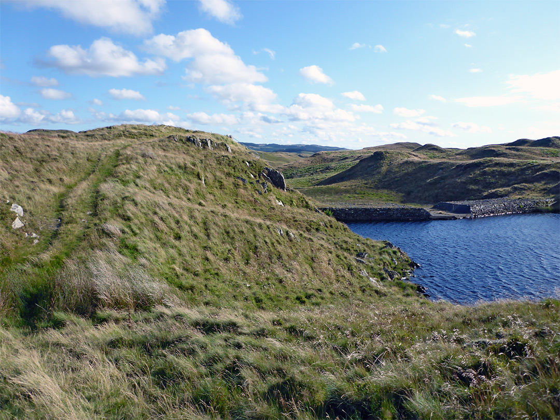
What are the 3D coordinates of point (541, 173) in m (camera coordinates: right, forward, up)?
(67.27, 74.81, 9.27)

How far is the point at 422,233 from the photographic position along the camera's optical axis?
49562mm

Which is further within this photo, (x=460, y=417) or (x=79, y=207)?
(x=79, y=207)

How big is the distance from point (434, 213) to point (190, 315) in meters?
65.9

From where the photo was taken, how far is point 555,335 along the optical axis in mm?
6242

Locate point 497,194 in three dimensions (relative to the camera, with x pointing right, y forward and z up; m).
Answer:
(53.84, 72.00, 3.79)

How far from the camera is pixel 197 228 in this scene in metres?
21.1

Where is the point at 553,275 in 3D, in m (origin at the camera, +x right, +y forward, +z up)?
(26.86, 28.56, -6.39)

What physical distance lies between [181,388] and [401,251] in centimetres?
3547

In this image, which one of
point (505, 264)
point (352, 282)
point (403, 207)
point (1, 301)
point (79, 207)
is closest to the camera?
point (1, 301)

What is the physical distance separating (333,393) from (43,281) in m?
10.9

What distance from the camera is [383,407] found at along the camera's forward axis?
504cm

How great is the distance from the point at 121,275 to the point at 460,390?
11.2 m

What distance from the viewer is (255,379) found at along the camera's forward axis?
605 centimetres

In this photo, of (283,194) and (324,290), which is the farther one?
(283,194)

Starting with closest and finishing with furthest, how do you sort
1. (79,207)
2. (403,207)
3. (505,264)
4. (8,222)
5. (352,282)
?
(8,222), (79,207), (352,282), (505,264), (403,207)

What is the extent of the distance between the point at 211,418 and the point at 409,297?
22.7m

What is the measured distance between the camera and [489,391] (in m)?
4.88

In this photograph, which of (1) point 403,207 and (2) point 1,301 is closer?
(2) point 1,301

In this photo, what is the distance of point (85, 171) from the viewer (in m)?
26.2

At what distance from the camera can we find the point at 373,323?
9.41 meters

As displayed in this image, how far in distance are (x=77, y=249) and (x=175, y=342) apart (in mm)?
8380

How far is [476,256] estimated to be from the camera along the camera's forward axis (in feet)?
117
